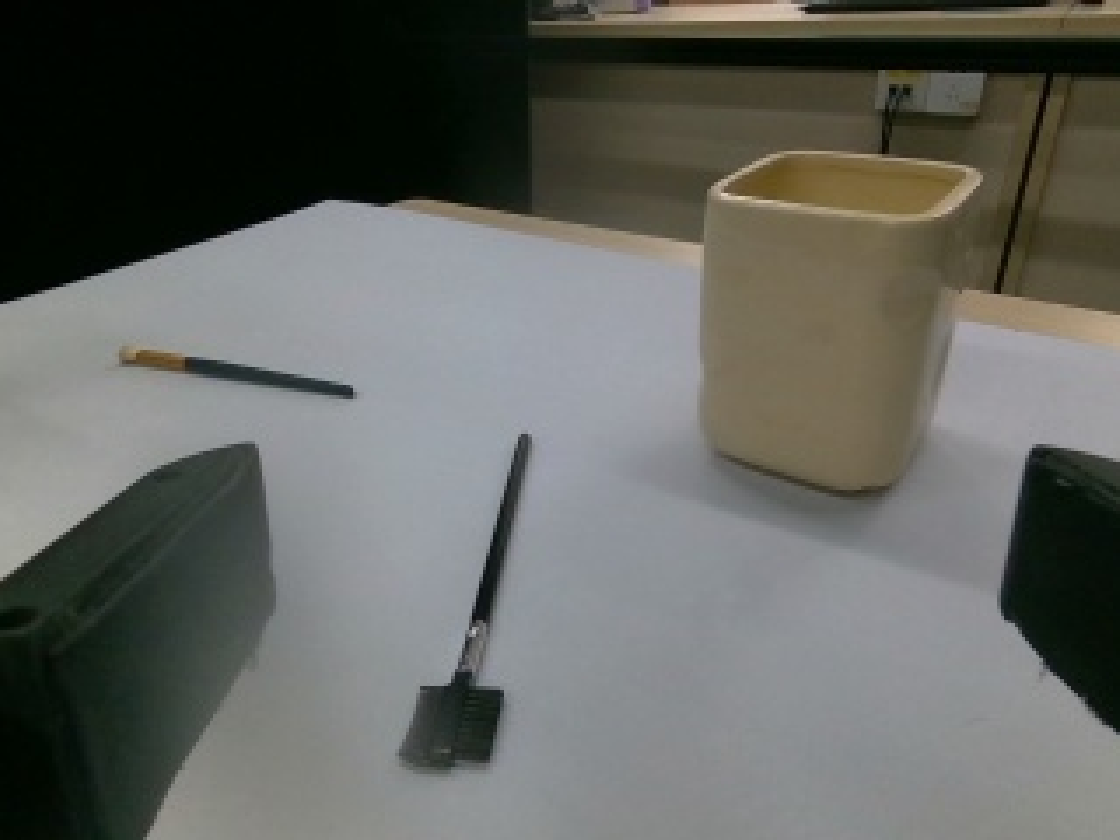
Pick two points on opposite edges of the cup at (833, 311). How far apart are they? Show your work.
Actual span ≈ 13.2 cm
Edge pixels: (820, 484), (846, 156)
Span in pixels = √((846 − 820)² + (484 − 156)²) = 329 px
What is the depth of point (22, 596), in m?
0.058
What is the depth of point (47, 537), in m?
0.296
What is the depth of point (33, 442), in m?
0.363
